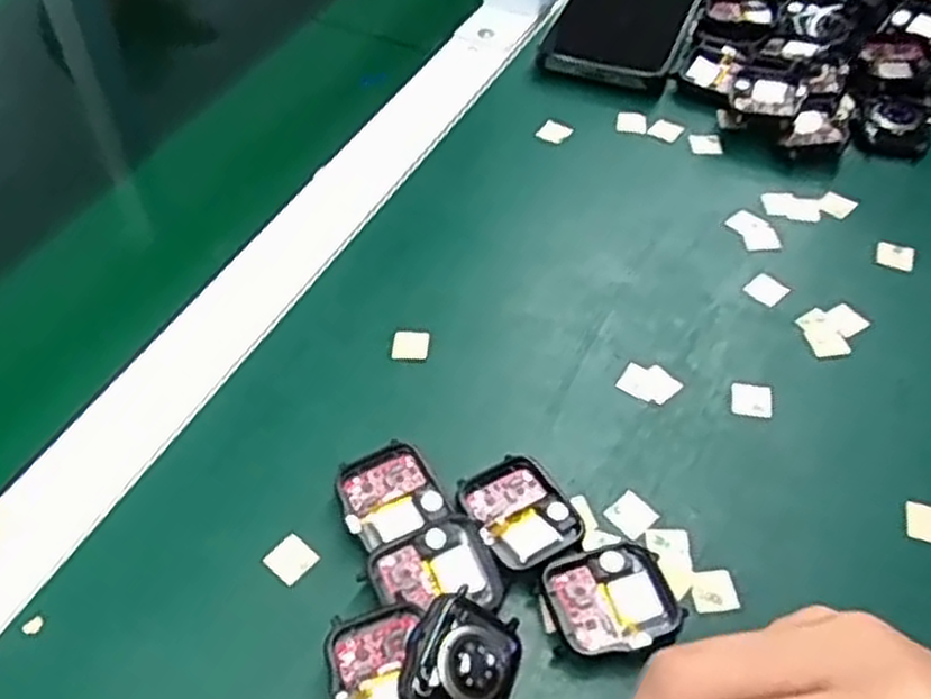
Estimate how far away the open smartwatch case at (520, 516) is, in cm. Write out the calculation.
Endpoints: (487, 469), (555, 560)
Actual size ≈ 4.3 cm
Size in pixels = √((555 - 487)² + (560 - 469)²) = 114 px
Focal length ≈ 890 px
Distance from the camera = focal length × actual size / size in pixels = 890 × 4.3 / 114 = 33.6 cm
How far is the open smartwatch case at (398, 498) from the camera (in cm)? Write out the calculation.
Endpoints: (343, 519), (431, 471)
Actual size ≈ 3.9 cm
Size in pixels = √((431 - 343)² + (519 - 471)²) = 100 px
Distance from the camera = focal length × actual size / size in pixels = 890 × 3.9 / 100 = 34.7 cm
